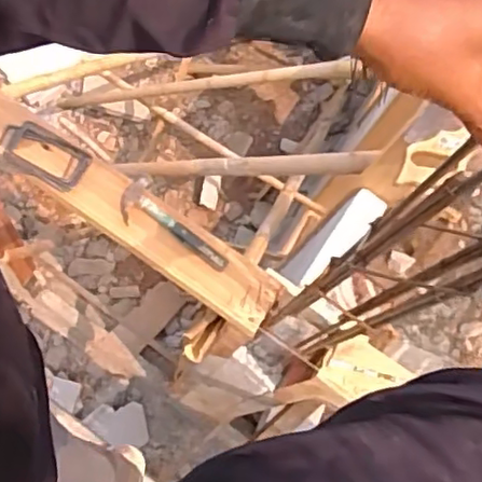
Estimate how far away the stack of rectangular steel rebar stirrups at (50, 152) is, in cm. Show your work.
Edges: (0, 138), (86, 172)
Physical span ≈ 17.2 cm
Span in pixels = √((86 − 0)² + (172 − 138)²) = 92 px
Focal length ≈ 650 px
Distance = focal length × physical span ÷ span in pixels = 650 × 17.2 ÷ 92 = 121.5 cm
